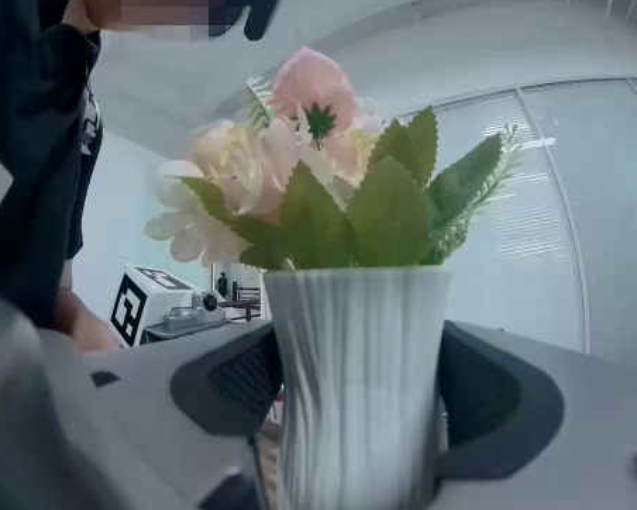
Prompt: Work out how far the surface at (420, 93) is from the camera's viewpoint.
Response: 116.2cm

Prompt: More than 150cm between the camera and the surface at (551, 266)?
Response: no

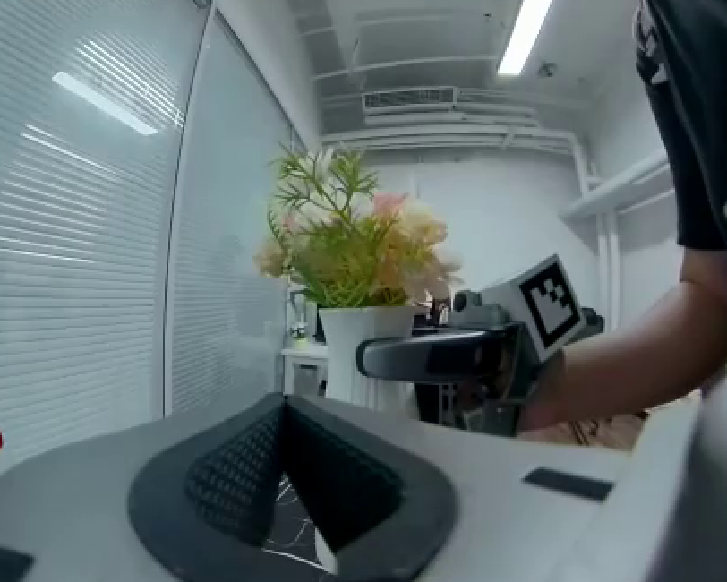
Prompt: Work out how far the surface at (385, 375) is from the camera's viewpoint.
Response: 17.4cm

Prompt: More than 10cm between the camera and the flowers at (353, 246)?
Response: yes

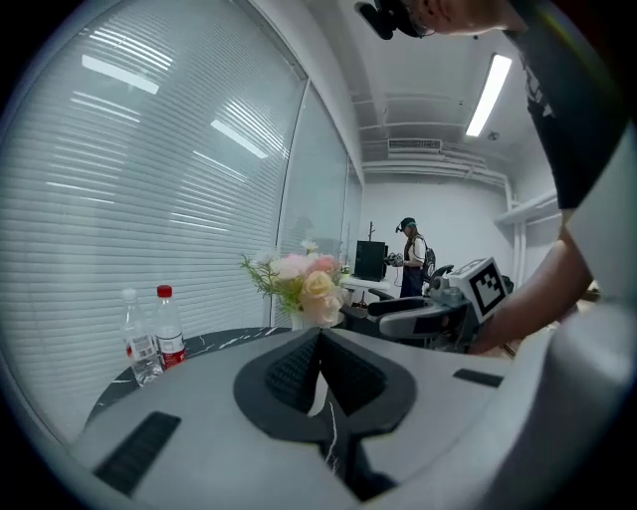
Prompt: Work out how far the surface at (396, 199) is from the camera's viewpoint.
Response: 267.5cm

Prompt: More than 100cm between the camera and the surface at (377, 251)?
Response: yes

